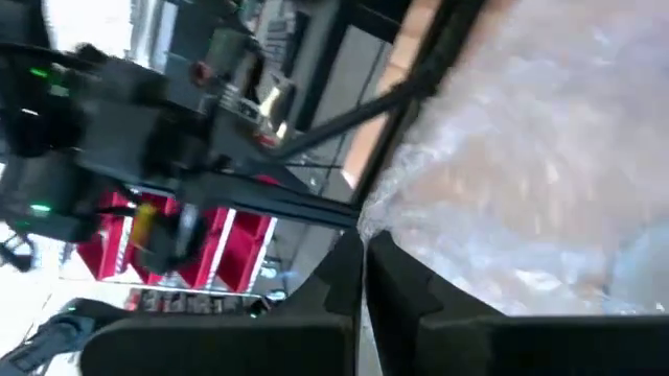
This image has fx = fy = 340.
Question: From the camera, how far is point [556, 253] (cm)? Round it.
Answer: Close to 27 centimetres.

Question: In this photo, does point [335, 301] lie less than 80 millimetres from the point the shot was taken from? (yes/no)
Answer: Yes

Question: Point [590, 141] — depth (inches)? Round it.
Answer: Somewhere near 10 inches.

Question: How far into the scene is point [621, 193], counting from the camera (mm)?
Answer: Point [621, 193] sits about 234 millimetres away.

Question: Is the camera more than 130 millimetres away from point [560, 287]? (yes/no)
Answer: Yes

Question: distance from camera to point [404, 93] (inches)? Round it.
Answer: Close to 16 inches.

